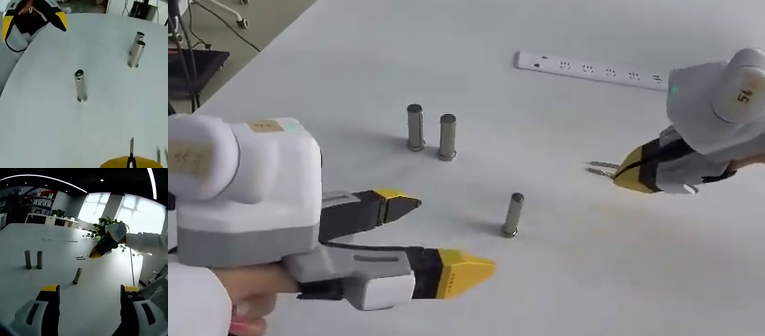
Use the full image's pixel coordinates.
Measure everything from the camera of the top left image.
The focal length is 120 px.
**depth of the lone metal pin @ 81,85
Use meters. Leave out the unit.**
0.178

**depth of point 89,132
Use meters. Leave out the unit.**
0.175

**depth of point 23,111
Use meters. Leave out the unit.**
0.209

**depth of point 38,132
Use meters. Leave out the unit.**
0.181

**depth of point 120,85
Use meters. Leave out the unit.**
0.229

**depth of point 86,113
Use meters. Leave out the unit.**
0.197

**What's the camera's distance to point 116,36 (meters)? Leave out the unit.**
0.352

**Depth reading at point 65,105 (meters)? Leave out the unit.**
0.209

